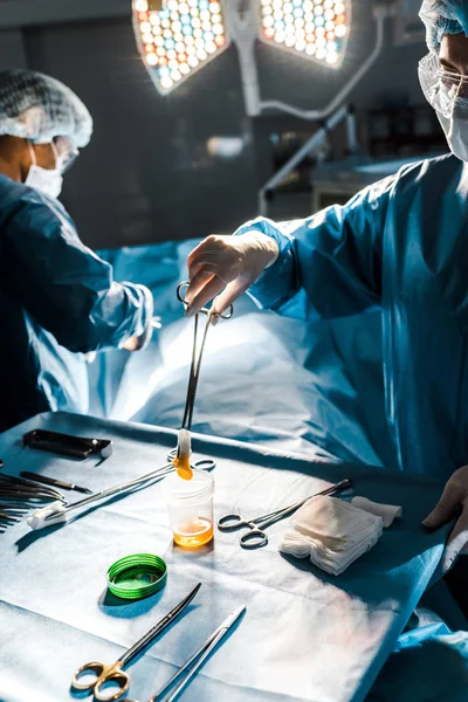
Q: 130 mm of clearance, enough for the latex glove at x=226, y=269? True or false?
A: true
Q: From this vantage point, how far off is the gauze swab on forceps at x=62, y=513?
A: The camera is 1175 mm from the gauze swab on forceps at x=62, y=513.
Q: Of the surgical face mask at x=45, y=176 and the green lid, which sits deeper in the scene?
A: Looks like the surgical face mask.
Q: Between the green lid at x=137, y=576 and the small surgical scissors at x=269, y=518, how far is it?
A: I'd say 163 mm.
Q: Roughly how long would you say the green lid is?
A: Around 62 mm, longest side.
